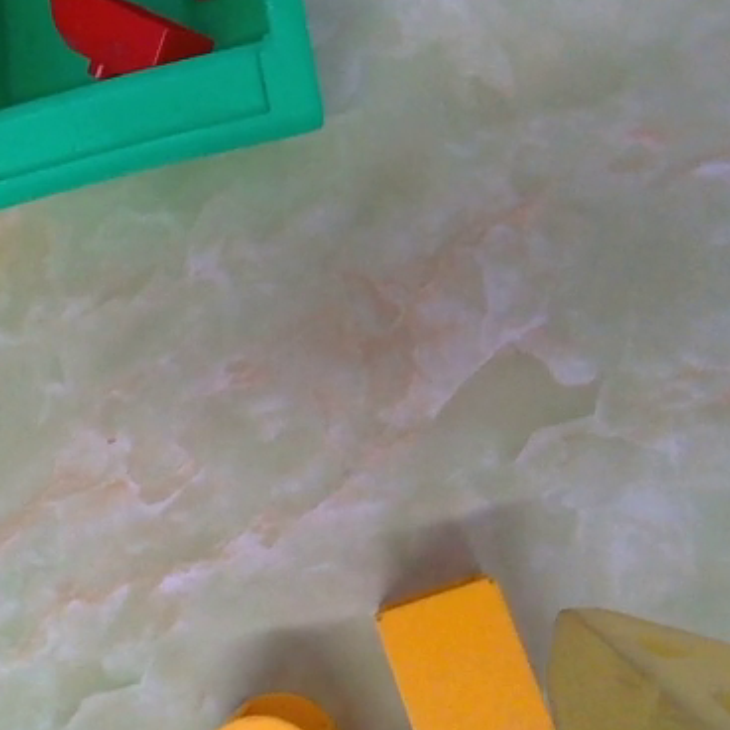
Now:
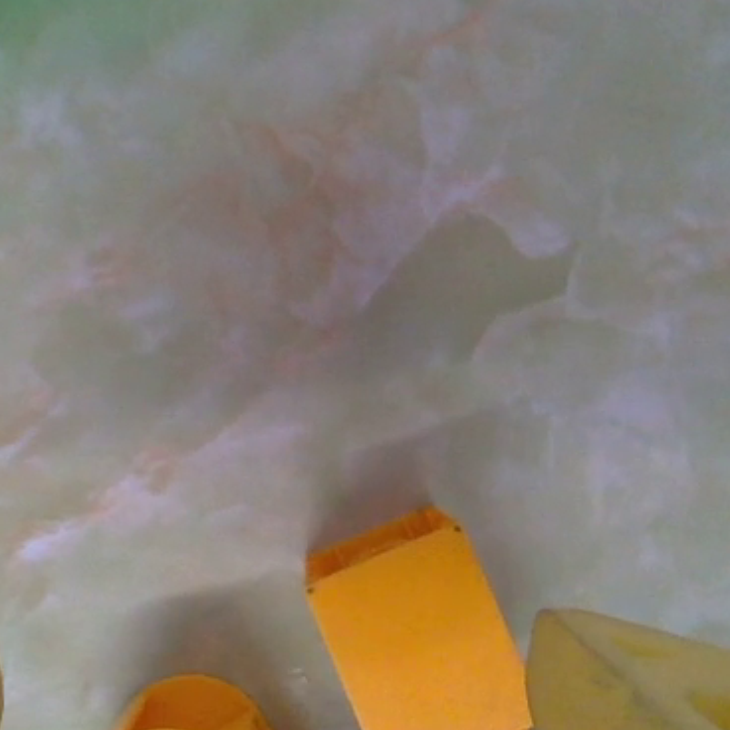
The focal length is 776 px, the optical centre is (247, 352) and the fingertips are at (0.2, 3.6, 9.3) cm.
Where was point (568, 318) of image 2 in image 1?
[595, 434]
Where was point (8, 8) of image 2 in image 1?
[184, 190]
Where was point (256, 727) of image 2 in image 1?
out of view
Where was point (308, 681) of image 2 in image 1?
[377, 709]
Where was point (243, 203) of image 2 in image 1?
[345, 333]
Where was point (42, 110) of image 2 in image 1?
[203, 258]
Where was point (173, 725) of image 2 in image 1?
[271, 713]
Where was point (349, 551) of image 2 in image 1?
[412, 598]
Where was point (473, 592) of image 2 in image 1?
[503, 630]
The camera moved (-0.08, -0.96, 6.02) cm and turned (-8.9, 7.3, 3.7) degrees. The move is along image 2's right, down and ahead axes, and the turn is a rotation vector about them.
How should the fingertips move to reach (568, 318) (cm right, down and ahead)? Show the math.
Same point in image 1: (595, 434)
Lens distortion: small
With the camera's turn undone = (595, 434) rotated by (8.9, -7.3, -3.7) degrees = (482, 294)
Disparity in x = 482 − 568 = -86 px
Pixels from centre = 482 − 247 = 235 px
Depth = (focal length × move right − pixels from centre × move ahead) / disparity = (776 × (-0.08) − 235 × 6.02) / (-86) = (-62.08 − 1414.7) / (-86) = -1476.78 / (-86) = 17.2 cm
Right of the camera = (x − centre x) × depth / focal length = (568 − 247) × 17.2 / 776 = 7.1 cm
Down from the camera = (y − centre y) × depth / focal length = (318 − 352) × 17.2 / 776 = -0.8 cm
Offset = (right, down, depth) − fingertips = (7.1, -0.8, 17.2) − (0.2, 3.6, 9.3) = (6.9, -4.4, 7.9) cm
Would closing now pinch that exact spot? no
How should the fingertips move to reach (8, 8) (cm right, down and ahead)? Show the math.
Same point in image 1: (184, 190)
Lens distortion: small
With the camera's turn undone = (184, 190) rotated by (8.9, -7.3, -3.7) degrees = (62, 62)
Disparity in x = 62 − 8 = 54 px
Pixels from centre = 62 − 247 = -185 px
Depth = (focal length × move right − pixels from centre × move ahead) / disparity = (776 × (-0.08) − (-185) × 6.02) / 54 = (-62.08 − (-1113.7)) / 54 = 1051.62 / 54 = 19.5 cm
Right of the camera = (x − centre x) × depth / focal length = (8 − 247) × 19.5 / 776 = -6.0 cm
Down from the camera = (y − centre y) × depth / focal length = (8 − 352) × 19.5 / 776 = -8.6 cm
Offset = (right, down, depth) − fingertips = (-6.0, -8.6, 19.5) − (0.2, 3.6, 9.3) = (-6.2, -12.2, 10.2) cm
Would closing now pinch that exact spot? no
